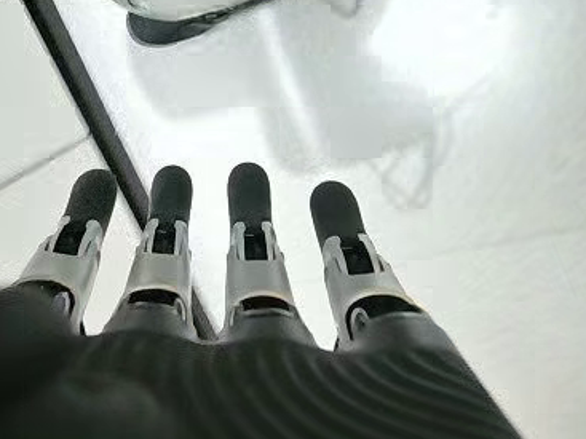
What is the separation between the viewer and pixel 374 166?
48.8 cm

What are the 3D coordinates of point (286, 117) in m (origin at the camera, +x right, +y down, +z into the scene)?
(-0.007, -0.103, 0.481)

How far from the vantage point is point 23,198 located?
0.382 metres

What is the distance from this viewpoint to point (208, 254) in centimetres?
56.4

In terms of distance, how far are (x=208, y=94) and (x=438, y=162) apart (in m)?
0.230

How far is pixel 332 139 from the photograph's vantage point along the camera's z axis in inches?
19.03

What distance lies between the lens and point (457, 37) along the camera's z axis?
16.92 inches

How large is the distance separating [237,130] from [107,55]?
0.544 ft

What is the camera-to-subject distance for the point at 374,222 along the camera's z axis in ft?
1.684

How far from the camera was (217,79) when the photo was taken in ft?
1.563

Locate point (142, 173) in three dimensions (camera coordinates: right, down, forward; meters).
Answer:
(-0.174, -0.054, 0.534)

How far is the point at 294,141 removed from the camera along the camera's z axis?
1.608ft

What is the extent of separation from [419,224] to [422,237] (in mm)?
14

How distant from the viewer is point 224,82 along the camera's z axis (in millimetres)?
477

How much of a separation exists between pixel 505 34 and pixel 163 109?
0.317 m

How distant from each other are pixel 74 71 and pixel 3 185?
0.179 meters

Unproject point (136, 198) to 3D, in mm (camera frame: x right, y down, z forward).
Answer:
(-185, -24, 544)

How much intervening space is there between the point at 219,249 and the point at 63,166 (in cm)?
20.6
